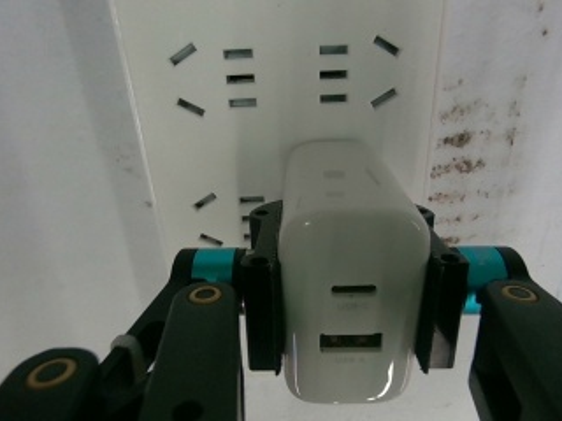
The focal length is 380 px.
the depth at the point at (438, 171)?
The picture puts the point at (438, 171) at a depth of 14.6 centimeters.

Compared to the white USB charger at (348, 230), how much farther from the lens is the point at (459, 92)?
Along the viewing axis, the point at (459, 92) lies beyond the white USB charger at (348, 230) by 6.4 centimeters.

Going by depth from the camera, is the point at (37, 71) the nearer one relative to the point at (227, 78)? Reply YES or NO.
NO.

